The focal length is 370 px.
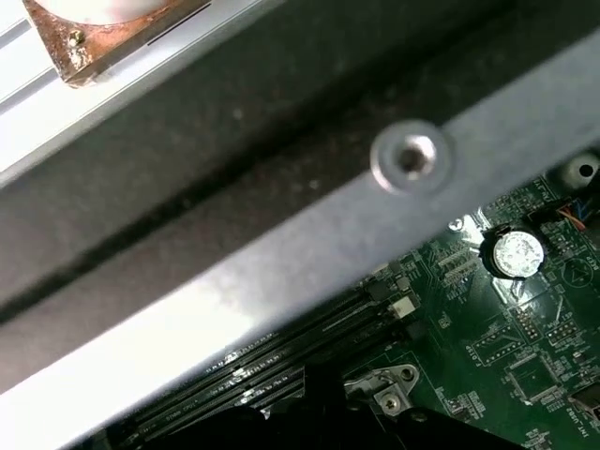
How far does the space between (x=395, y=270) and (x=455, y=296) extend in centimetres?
2.8

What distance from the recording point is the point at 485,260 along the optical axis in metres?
0.163

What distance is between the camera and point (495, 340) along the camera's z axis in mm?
160

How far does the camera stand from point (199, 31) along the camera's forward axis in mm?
213

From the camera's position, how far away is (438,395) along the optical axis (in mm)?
161

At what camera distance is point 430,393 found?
16.2 centimetres

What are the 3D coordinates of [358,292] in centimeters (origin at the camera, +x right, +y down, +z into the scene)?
(2.7, 2.8, 16.7)

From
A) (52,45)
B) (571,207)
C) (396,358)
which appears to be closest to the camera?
(571,207)

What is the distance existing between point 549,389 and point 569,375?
0.40 inches

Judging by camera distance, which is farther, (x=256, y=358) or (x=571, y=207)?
(x=256, y=358)

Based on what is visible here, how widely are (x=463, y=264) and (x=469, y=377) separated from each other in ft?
0.160

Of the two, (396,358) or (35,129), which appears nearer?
(396,358)

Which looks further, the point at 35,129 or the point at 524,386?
the point at 35,129

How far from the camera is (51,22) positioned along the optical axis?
21.8 cm

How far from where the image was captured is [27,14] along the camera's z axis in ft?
0.725

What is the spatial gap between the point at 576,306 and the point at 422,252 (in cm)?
6.8

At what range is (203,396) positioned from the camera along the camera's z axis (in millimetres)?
173

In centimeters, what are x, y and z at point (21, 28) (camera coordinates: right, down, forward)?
(-17.5, -12.7, 23.1)

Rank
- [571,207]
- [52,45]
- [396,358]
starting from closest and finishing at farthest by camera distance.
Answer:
[571,207] < [396,358] < [52,45]

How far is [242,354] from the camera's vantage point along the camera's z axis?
173 mm

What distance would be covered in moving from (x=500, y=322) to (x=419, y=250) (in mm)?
46

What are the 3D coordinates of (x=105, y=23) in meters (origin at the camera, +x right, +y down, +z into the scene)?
(-0.112, -0.119, 0.212)

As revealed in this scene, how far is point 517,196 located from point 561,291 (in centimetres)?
4.5
